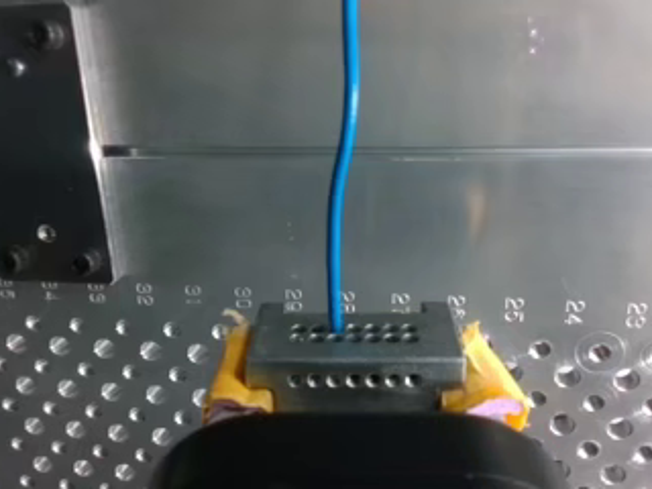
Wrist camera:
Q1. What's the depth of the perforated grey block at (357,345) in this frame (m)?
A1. 0.116 m

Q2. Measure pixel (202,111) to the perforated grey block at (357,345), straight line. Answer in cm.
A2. 12.8 cm

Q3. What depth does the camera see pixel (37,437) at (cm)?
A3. 27.4 cm

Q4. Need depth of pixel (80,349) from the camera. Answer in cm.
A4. 25.5 cm

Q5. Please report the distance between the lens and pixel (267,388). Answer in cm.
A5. 11.5 cm

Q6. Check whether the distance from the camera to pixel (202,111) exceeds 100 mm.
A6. Yep

